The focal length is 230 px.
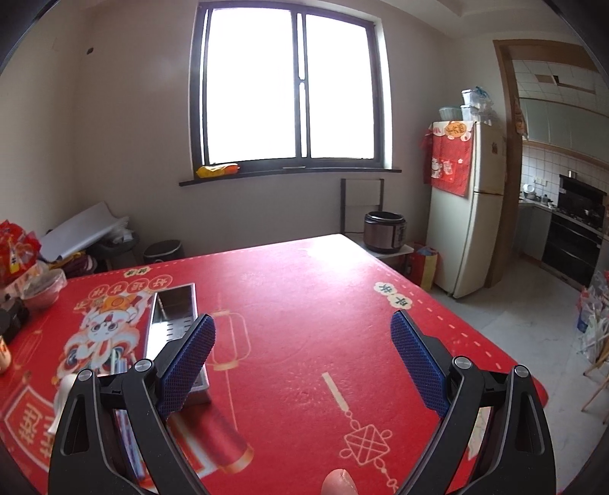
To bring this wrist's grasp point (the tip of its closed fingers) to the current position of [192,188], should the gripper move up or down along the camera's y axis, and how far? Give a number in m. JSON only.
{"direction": "up", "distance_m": 0.419}

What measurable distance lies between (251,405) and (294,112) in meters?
1.610

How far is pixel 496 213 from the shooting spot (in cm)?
135.4

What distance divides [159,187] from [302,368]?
4.337 feet

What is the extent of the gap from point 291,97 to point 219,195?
2.721 feet

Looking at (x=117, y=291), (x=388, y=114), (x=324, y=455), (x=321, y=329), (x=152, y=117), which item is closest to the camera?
(x=324, y=455)

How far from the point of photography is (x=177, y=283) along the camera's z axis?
1.807 feet

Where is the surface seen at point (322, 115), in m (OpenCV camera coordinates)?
(0.164, -0.985, 1.467)

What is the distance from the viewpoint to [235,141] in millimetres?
1348

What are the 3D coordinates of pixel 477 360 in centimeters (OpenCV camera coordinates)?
(28.6, 17.3, 26.9)

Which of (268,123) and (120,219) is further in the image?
(268,123)

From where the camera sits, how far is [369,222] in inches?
54.24

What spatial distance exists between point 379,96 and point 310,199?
1.081 metres

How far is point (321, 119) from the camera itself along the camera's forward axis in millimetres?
1475

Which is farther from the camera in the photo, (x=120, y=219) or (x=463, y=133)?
(x=463, y=133)

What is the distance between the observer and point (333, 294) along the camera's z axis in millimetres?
492

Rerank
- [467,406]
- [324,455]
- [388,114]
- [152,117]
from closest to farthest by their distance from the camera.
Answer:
[467,406], [324,455], [152,117], [388,114]

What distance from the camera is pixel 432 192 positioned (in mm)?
1647

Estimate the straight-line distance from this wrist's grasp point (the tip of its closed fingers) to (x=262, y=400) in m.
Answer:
0.209

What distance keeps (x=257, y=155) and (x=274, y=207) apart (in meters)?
0.374

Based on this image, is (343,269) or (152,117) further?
(152,117)

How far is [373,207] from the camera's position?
1686mm

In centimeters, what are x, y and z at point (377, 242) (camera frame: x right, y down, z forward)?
(47.1, -6.8, 137.4)

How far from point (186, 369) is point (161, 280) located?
0.589 meters

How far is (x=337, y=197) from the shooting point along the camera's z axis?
5.173 ft

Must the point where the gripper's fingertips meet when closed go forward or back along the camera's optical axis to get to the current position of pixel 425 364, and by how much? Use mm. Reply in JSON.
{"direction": "back", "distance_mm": 56}

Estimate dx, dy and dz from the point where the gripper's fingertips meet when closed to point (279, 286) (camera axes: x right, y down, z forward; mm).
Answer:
(-48, 38, 404)
